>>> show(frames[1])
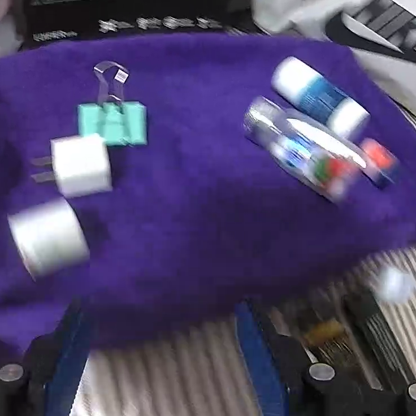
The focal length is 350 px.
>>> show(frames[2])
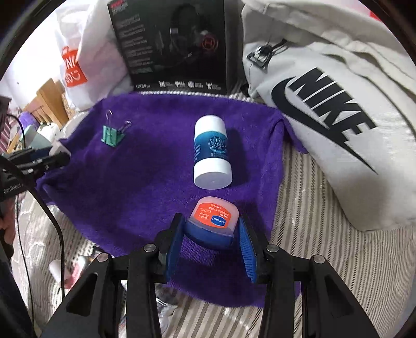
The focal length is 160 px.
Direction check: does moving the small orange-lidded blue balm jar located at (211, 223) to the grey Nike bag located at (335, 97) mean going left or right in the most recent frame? Right.
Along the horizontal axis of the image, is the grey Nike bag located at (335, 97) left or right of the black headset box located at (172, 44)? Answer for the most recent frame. Right.
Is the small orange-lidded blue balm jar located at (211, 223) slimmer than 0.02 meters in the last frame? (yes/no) No.
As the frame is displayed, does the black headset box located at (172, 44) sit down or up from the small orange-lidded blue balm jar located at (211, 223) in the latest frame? Up.
